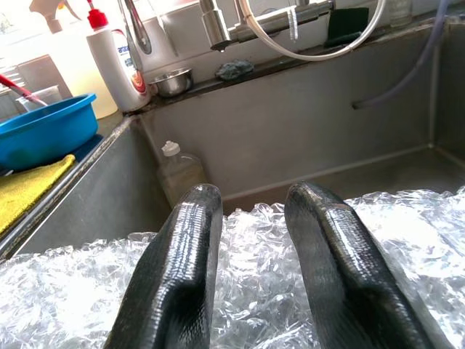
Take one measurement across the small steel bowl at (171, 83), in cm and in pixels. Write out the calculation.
Actual size ≈ 6.4 cm
Opposite edges: (157, 89), (191, 76)
Size in the image = sqrt((191 - 157)^2 + (89 - 76)^2) = 36 px
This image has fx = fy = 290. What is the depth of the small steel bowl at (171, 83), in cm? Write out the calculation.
Distance = focal length * actual size / size in the image = 290 * 6.4 / 36 = 51.6 cm
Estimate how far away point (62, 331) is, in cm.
10.1
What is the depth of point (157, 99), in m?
0.522
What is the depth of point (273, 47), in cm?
45.5
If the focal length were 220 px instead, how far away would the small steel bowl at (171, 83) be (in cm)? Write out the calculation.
Distance = focal length * actual size / size in the image = 220 * 6.4 / 36 = 39.1 cm
